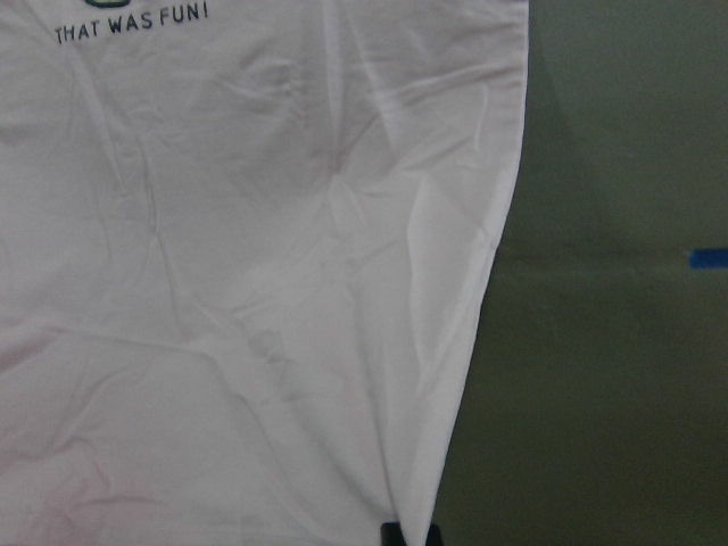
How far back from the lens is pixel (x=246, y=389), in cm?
29.5
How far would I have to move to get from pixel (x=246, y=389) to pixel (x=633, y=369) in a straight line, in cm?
21.2
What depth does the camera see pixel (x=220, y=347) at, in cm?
30.8
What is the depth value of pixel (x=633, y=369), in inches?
11.2
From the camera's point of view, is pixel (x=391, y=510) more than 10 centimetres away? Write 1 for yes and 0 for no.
1
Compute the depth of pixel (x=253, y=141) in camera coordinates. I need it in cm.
31.8
